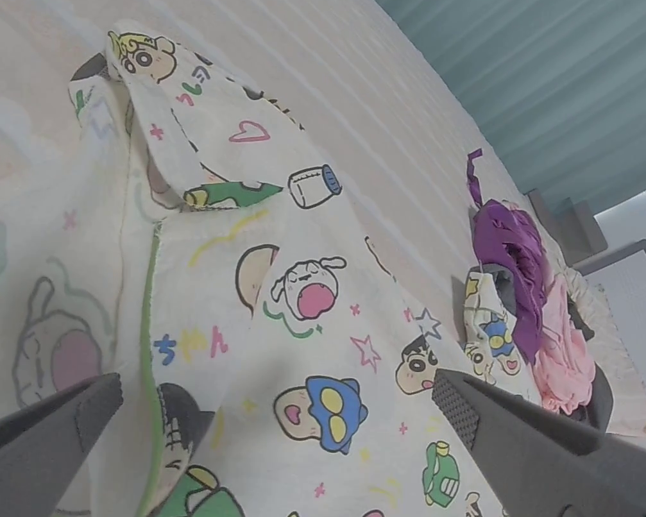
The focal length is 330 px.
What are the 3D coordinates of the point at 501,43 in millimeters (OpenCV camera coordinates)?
(746, -827, 1100)

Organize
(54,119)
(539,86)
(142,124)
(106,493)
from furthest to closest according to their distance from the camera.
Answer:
(539,86)
(142,124)
(54,119)
(106,493)

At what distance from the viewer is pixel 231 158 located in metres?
0.17

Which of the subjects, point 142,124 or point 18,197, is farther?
point 142,124

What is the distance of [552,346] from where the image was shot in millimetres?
454

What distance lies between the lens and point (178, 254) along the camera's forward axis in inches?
5.16

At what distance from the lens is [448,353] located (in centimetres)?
24.4

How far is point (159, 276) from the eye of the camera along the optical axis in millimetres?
123

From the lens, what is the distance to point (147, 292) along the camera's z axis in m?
0.12

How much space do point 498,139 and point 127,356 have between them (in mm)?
1725

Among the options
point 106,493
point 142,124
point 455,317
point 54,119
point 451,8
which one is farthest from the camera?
point 451,8

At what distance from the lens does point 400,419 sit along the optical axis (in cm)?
19.7

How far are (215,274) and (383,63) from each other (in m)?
0.54

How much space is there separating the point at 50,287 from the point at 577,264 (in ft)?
6.58

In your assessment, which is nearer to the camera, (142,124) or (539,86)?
(142,124)

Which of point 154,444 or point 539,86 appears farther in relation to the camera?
point 539,86

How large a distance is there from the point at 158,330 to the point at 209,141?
10.0 centimetres

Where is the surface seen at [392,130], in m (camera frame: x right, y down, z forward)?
(0.088, -0.155, 0.391)

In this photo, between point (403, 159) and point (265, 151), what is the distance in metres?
0.24

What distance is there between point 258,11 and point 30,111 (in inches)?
10.90

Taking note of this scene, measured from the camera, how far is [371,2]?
782 mm

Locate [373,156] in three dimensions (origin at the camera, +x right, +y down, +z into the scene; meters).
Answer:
(0.050, -0.098, 0.317)

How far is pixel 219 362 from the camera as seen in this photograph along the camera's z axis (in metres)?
0.13
